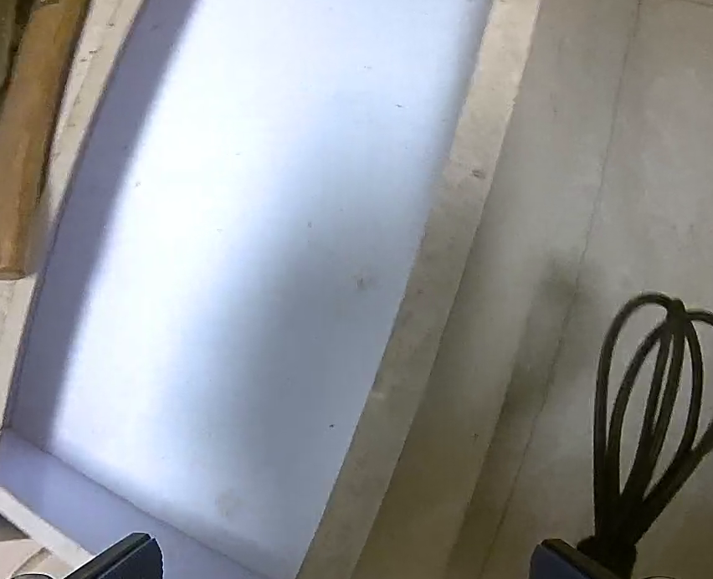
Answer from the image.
Q: i need the depth for the spot at (113, 176)
A: 36.4 centimeters
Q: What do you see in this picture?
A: An empty white tray-like box with raised sides, with a dark looped object on the right and a brown wooden piece at the upper left.
Q: What's farther from the viewpoint: the point at (265, 188) or the point at (48, 88)?
A: the point at (265, 188)
Q: Which of the spot at (595, 228) and the spot at (255, 490) is at the front, depth-wise?
A: the spot at (255, 490)
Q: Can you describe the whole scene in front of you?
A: I'm looking down at a shallow, pale open tray or box with raised edges, lit brightly inside and empty apart from a few specks. To its right is a beige surface with a dark whisk-like object made of looped strands, and a piece of brown wood lies at the upper left. The dark tips of my gripper show at the bottom edge.
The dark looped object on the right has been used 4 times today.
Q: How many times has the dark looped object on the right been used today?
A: It has been used 4 times today.
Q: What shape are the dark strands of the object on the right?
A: Long, narrow loops
Q: Does the camera see the spot at (89, 208) from a shorter distance than the spot at (35, 230)?
A: no
